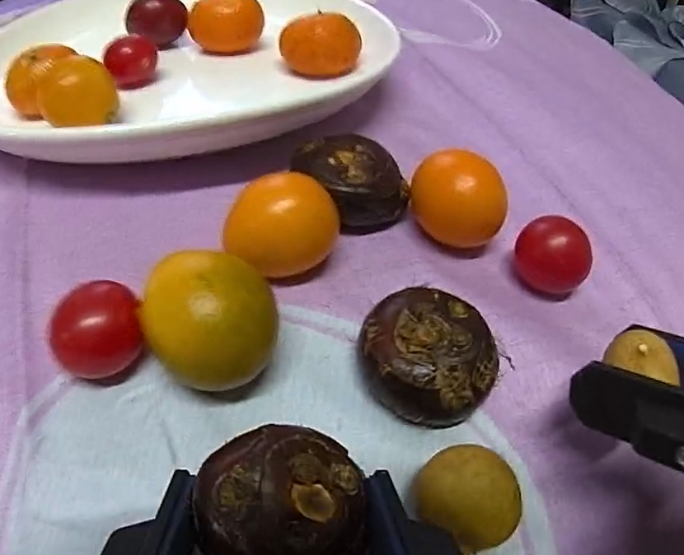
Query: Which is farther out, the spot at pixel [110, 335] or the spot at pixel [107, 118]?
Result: The spot at pixel [107, 118]
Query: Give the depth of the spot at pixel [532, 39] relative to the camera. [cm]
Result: 37.5 cm
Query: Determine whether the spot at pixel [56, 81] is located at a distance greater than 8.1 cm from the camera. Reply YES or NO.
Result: YES
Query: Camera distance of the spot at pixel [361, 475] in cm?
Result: 11.1 cm
